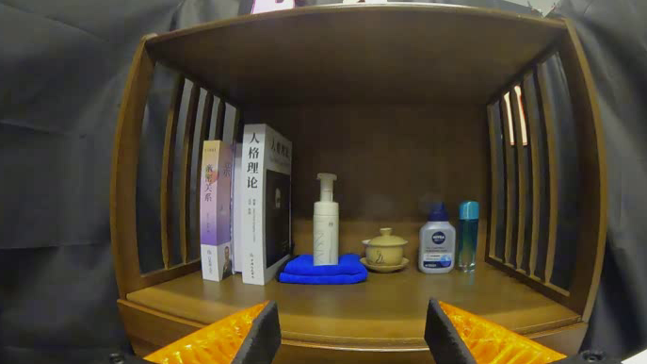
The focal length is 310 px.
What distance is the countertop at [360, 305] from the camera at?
around 35.0 cm

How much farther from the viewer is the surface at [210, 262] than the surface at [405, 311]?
around 10.5 cm

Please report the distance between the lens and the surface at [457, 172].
around 57.3 cm

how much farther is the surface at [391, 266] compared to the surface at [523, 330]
around 26.1 cm

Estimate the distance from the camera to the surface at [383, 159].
around 60.2 cm

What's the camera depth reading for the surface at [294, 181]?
around 62.6 cm

